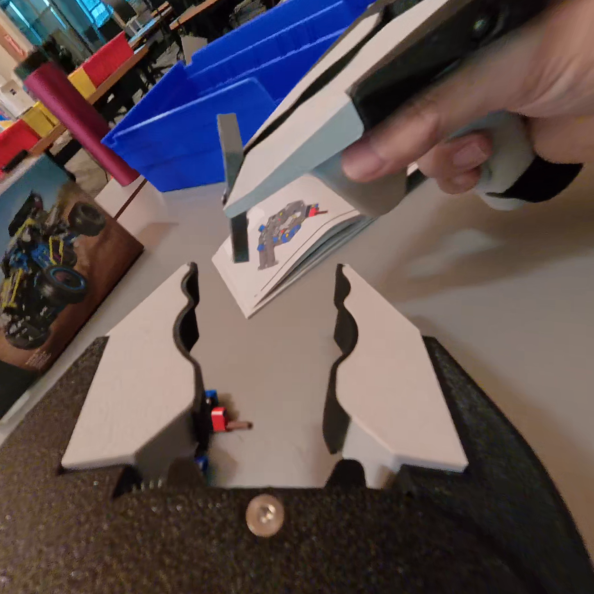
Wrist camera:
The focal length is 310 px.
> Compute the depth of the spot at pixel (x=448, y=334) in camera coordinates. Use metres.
roughly 0.186 m
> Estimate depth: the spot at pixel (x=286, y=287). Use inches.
roughly 10.1 in
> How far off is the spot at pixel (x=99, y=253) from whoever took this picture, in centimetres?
roughly 35.1 cm
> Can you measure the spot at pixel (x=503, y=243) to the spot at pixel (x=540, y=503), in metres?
roughly 0.180 m
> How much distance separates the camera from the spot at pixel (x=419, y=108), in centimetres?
roughly 11.1 cm
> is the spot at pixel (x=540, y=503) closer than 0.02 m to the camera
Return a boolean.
false
